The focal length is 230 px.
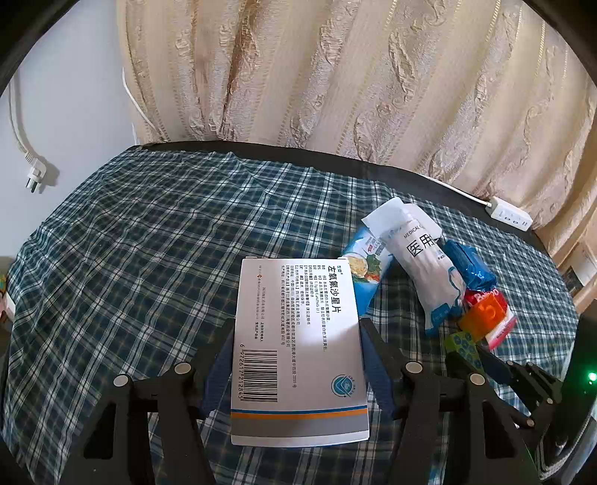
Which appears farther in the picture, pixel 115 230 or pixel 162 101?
pixel 162 101

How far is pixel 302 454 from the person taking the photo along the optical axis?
0.12 metres

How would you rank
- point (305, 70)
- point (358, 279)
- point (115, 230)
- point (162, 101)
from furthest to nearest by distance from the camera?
point (162, 101), point (305, 70), point (115, 230), point (358, 279)

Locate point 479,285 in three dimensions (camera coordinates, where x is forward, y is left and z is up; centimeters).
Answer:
(19.7, -19.8, -2.6)

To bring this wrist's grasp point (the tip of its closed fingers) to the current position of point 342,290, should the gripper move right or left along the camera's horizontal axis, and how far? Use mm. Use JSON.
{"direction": "right", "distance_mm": 23}

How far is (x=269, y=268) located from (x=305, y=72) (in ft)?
1.19

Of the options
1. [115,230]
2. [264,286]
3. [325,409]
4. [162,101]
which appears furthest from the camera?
[162,101]

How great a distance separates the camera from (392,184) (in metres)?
0.38

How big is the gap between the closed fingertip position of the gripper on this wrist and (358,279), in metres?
0.09

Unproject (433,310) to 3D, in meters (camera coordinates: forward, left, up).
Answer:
(0.180, -0.120, -0.044)

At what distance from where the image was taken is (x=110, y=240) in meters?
0.22

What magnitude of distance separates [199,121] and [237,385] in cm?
48.4

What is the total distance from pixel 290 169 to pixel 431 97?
0.974 feet

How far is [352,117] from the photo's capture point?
14.18 inches

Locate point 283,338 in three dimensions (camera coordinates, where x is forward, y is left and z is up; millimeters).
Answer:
(105, 8, -36)

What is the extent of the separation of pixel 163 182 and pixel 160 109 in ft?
0.70

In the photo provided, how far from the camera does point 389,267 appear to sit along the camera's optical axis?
0.778ft

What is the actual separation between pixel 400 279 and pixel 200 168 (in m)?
0.35

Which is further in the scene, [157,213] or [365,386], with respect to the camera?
[157,213]

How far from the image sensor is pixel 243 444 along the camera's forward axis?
0.249 feet

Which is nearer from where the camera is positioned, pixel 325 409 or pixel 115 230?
pixel 325 409

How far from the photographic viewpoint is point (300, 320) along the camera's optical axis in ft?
0.36

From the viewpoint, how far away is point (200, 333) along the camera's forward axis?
167 mm

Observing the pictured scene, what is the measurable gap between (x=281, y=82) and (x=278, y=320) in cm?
40.1

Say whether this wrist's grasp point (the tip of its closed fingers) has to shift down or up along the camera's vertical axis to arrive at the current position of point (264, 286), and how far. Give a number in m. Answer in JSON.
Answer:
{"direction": "up", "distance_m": 0.022}

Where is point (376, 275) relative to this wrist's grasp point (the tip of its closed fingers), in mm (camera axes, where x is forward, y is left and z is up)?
(73, -71, 23)

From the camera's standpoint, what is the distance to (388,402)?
0.07 metres
